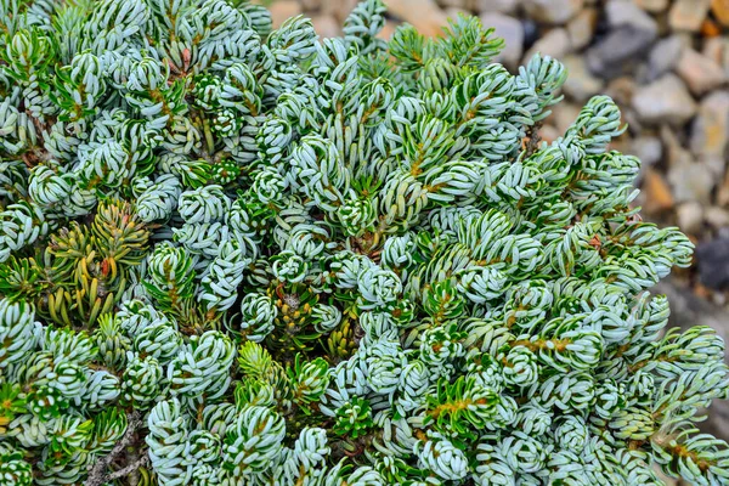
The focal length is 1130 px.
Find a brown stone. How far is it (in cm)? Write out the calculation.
Position in the image: (663, 102)
Endpoints: (632, 101), (695, 103)
Span in pixels = sqrt((695 - 632)**2 + (103 - 101)**2) = 63 px
Actual span ~ 4.2 cm
Depth = focal length * actual span / span in pixels = 1130 * 4.2 / 63 = 75.3 cm
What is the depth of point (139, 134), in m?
0.427
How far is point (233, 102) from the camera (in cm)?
43.1
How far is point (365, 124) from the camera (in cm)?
43.2
